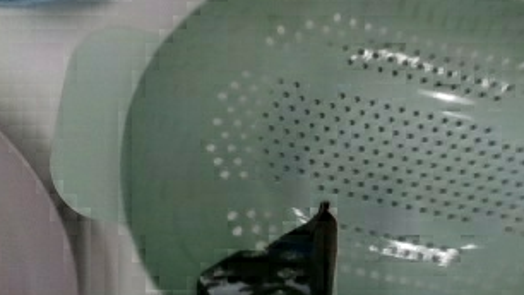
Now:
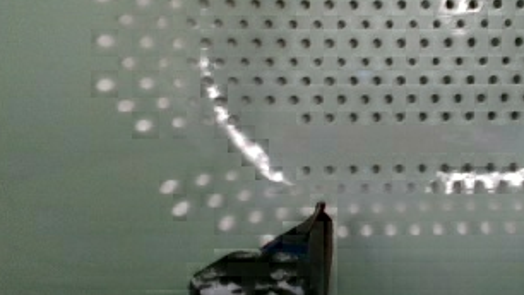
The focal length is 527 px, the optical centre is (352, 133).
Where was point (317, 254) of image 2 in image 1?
on the gripper
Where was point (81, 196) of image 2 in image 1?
out of view
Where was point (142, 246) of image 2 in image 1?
out of view
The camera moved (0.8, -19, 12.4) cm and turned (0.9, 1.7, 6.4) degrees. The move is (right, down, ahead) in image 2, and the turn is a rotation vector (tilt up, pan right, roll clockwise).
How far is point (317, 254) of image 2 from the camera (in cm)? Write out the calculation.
Same point in image 1: it moves with the camera, so can't triangulate
Estimated depth ≈ 13.1 cm
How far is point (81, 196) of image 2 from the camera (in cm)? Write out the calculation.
Same point in image 1: out of view, so can't triangulate
Estimated depth ≈ 19.6 cm
